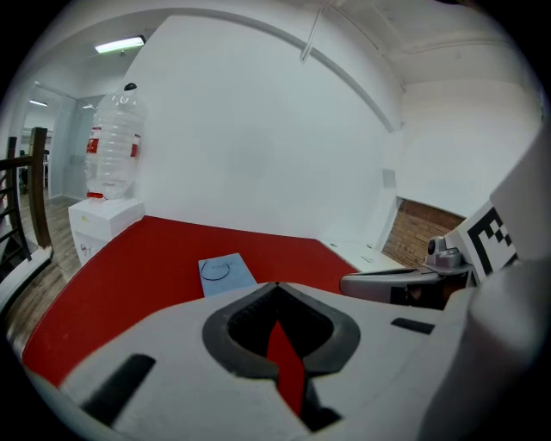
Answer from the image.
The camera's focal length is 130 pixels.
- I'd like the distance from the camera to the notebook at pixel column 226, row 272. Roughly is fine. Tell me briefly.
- It's roughly 386 millimetres from the lens.
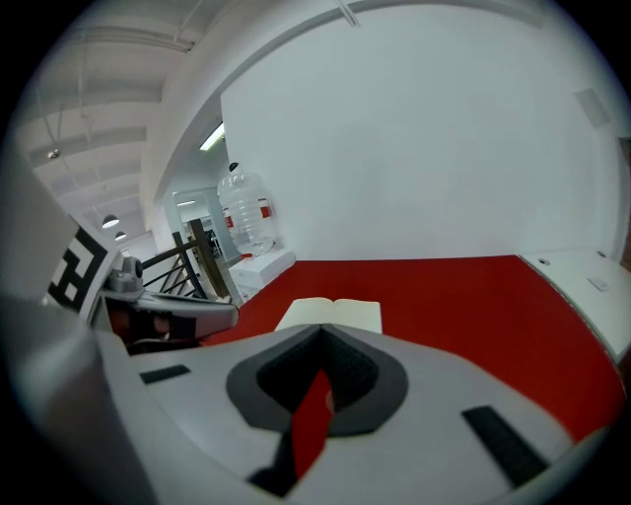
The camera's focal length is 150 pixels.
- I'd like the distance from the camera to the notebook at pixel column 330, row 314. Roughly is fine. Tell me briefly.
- It's roughly 426 millimetres from the lens.
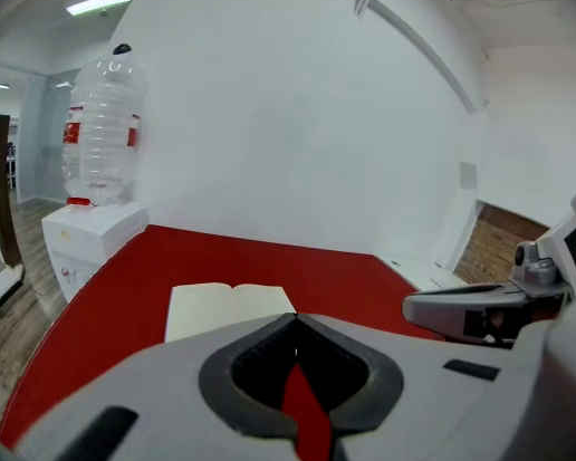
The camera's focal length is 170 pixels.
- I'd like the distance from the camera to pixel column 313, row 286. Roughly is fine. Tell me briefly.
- It's roughly 533 millimetres from the lens.
